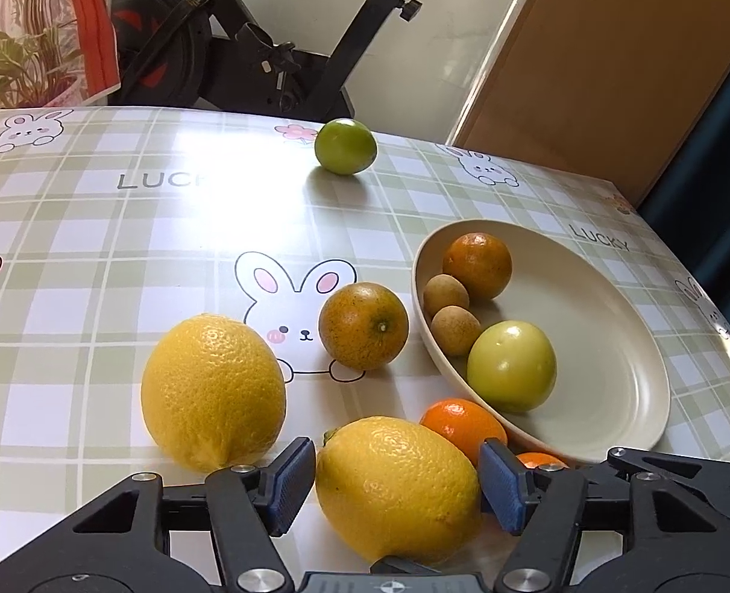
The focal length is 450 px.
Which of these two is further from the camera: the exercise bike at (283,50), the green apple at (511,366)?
the exercise bike
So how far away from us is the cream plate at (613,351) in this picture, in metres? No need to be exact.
approx. 0.29 m
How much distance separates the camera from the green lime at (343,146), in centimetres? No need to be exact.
approx. 33 cm
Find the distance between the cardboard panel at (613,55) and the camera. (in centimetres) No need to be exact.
approx. 50 cm
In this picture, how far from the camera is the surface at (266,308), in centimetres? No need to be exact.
approx. 24 cm
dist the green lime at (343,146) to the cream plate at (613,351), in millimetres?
approx. 251 mm
